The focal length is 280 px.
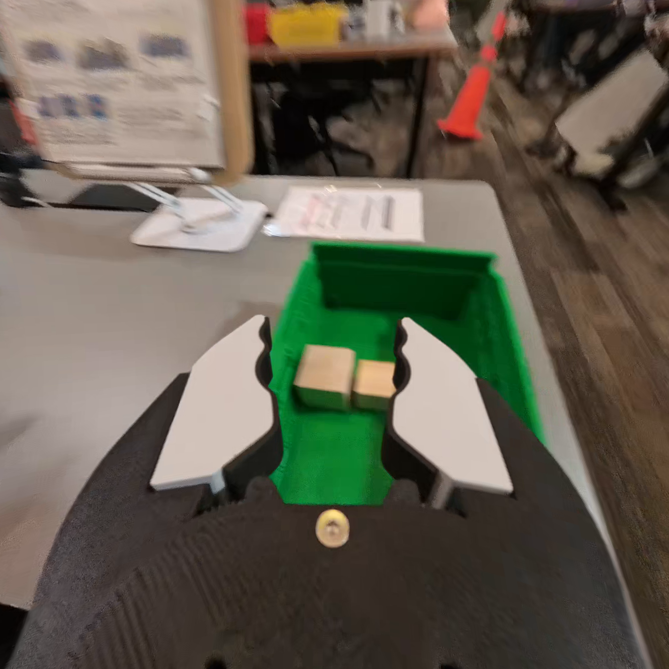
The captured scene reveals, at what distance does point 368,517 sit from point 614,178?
2.659m

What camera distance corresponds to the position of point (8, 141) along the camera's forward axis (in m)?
2.456

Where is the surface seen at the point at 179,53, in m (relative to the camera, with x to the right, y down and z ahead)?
(-0.181, -0.328, 0.328)

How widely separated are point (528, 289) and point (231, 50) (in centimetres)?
148.3

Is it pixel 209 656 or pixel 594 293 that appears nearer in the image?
pixel 209 656

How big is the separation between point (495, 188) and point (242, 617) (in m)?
2.438

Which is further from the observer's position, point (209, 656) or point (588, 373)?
point (588, 373)

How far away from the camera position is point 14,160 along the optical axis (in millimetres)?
610

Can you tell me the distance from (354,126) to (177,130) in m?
3.060

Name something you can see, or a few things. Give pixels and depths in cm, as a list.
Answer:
- smaller block [373,384]: 28.5 cm
- bigger block [324,376]: 28.2 cm
- orange cone [467,105]: 230.3 cm
- printed sheet [351,214]: 55.6 cm

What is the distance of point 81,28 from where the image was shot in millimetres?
335

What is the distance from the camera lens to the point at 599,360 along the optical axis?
111.1 centimetres

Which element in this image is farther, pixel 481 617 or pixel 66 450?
pixel 66 450

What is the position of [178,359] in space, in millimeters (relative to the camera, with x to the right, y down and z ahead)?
(-205, 32, 369)

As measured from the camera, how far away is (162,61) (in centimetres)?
33.4

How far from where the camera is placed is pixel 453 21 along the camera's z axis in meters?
4.947

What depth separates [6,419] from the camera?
32.9cm

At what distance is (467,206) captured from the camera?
55.1 cm
